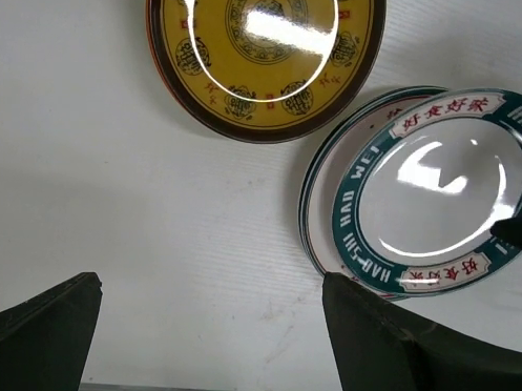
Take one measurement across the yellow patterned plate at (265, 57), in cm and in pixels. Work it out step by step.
Real size ≈ 14.2 cm
Opposite edges: (155, 60), (373, 60)
Apparent size = 373 - 155 = 218 px
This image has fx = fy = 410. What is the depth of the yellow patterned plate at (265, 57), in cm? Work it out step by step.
Depth = focal length · real size / apparent size = 410 · 14.2 / 218 = 26.7 cm
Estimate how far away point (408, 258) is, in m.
0.363
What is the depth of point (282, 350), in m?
0.396
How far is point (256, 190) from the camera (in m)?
0.328
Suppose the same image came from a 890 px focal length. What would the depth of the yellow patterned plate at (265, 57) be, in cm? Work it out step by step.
Depth = focal length · real size / apparent size = 890 · 14.2 / 218 = 58.0 cm
